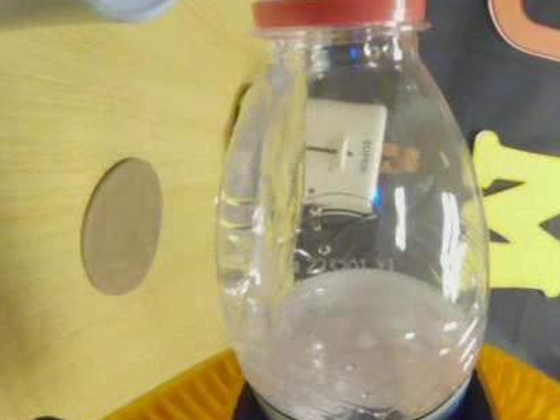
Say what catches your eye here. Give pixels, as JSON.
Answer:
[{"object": "clear plastic bottle", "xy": [351, 235]}]

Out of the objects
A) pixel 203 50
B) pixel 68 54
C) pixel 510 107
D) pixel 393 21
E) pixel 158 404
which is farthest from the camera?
pixel 510 107

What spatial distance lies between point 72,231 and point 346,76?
259mm

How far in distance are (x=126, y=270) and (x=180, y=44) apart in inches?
8.75

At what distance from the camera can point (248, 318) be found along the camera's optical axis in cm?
9.6

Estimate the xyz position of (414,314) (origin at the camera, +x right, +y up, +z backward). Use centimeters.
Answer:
(2.5, -2.4, -8.4)

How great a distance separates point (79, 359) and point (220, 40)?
36.9cm

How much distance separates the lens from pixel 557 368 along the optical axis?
2.946 feet

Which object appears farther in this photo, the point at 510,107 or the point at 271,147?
the point at 510,107

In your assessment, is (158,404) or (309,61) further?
(158,404)

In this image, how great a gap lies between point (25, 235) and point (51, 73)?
10.8 cm

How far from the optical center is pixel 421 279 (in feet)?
0.271

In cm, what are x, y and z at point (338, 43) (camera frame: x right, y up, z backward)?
(1.0, 3.5, -7.7)

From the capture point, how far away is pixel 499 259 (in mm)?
850

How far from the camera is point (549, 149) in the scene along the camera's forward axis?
0.799 metres

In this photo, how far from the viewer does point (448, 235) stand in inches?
3.26

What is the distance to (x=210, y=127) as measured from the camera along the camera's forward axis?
470mm

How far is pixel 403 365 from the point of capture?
8.7 centimetres
